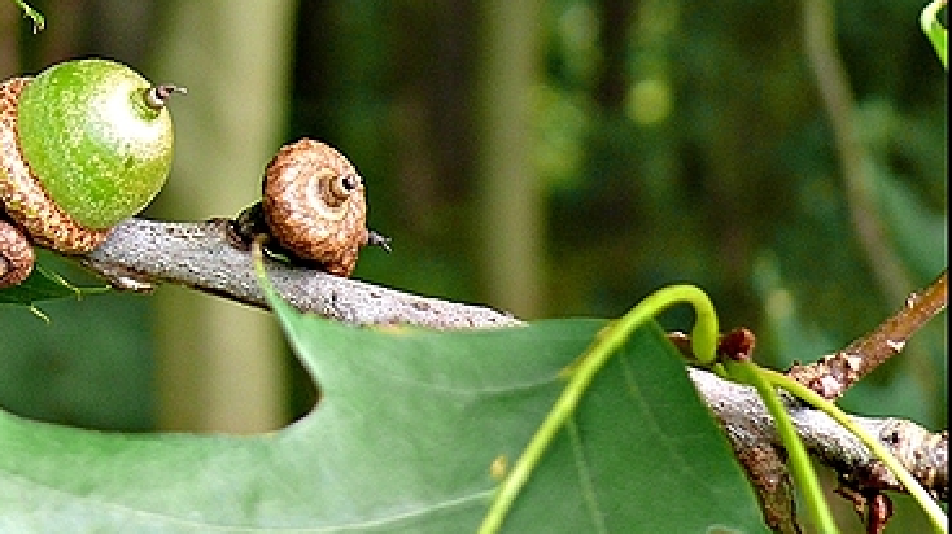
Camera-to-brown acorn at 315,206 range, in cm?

The camera is 29.3 centimetres from the brown acorn at 315,206.

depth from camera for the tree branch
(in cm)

Roughly 28.8 centimetres from the viewpoint.

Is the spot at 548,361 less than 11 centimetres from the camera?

No

